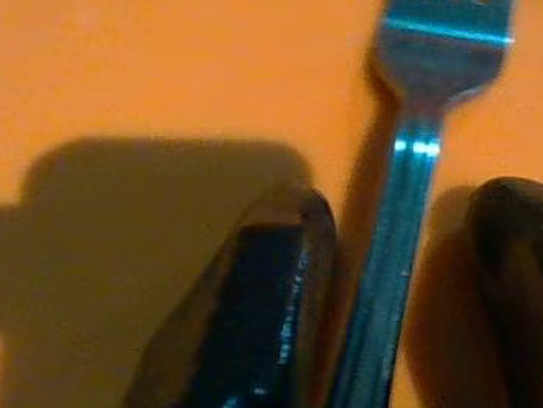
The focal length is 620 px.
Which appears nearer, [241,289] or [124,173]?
[241,289]

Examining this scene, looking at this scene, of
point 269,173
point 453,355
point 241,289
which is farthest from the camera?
point 269,173

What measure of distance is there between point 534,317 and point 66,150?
0.088 meters

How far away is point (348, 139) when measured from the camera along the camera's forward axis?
0.112 metres

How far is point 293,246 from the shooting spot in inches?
3.00

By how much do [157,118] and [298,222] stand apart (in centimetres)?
5.0

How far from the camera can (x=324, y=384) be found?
0.297 feet

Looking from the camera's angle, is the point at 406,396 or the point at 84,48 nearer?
the point at 406,396

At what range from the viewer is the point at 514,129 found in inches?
4.15

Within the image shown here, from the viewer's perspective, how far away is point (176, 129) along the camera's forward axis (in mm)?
120

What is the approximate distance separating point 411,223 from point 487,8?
1.89 inches

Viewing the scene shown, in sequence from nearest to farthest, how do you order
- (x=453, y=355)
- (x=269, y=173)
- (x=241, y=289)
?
(x=241, y=289), (x=453, y=355), (x=269, y=173)

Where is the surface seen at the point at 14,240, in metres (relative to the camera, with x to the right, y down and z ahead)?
(-0.045, 0.006, 0.116)

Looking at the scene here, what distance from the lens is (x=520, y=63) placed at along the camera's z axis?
0.110m

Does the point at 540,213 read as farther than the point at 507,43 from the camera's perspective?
No

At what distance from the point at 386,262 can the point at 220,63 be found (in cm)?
5.3

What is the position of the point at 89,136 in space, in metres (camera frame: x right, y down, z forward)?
(-0.034, -0.013, 0.122)

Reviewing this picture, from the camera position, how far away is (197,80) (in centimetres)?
12.3

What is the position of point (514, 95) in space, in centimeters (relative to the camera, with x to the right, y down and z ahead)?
(4.4, -2.0, 10.8)

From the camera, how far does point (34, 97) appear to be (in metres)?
0.126

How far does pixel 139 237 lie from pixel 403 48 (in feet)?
0.195

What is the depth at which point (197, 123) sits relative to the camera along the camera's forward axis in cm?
11.9

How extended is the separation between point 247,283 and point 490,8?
0.078 meters
